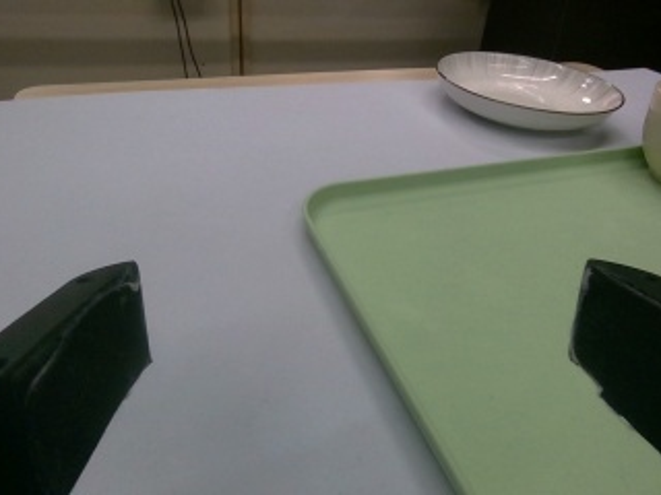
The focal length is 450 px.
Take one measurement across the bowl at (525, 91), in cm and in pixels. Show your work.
Real size: about 16.6 cm
Opposite edges: (440, 75), (614, 110)
Apparent size = sqrt((614 - 440)^2 + (110 - 75)^2) = 177 px
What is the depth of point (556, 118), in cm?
38.2
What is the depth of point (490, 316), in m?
0.23
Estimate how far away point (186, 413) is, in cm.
17.7
